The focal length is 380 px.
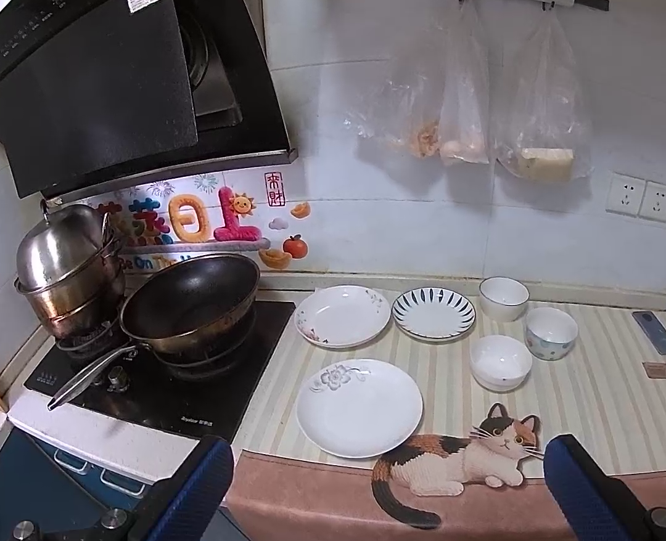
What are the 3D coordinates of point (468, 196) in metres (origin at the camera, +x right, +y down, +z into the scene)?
(0.279, -0.161, 0.750)

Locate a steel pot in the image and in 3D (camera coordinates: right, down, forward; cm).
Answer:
(64, 259), at (-63.2, -5.1, 72.4)

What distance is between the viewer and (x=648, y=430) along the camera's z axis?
17.95 inches

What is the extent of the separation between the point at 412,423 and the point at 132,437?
0.532 m

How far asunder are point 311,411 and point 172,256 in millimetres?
653

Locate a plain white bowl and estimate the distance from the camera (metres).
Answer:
(503, 297), 0.785 metres

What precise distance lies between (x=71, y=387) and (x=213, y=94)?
0.574 m

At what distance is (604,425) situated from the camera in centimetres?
49.5

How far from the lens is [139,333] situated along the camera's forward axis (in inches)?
27.01

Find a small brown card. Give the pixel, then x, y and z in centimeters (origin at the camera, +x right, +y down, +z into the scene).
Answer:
(657, 371), at (68.1, 19.1, 56.2)

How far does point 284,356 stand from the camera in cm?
75.9

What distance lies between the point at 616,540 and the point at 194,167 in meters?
0.832

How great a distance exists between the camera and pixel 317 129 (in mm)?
754

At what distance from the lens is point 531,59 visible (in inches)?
21.29

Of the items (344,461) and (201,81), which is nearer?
(344,461)

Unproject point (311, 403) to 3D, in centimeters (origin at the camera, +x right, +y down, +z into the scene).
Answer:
(-4.1, 23.3, 63.9)

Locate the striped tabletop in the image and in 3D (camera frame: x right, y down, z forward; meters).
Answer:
[581, 401], at (0.450, 0.229, 0.550)

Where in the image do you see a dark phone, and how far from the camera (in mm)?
(657, 333), 650 mm

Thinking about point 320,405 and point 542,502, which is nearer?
point 542,502

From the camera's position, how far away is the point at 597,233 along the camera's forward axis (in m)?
0.704

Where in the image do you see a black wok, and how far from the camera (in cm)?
(190,302), 83.2 cm

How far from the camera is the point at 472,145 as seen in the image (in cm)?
58.9

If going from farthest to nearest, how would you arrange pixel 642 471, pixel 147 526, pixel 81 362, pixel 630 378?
pixel 81 362, pixel 630 378, pixel 642 471, pixel 147 526
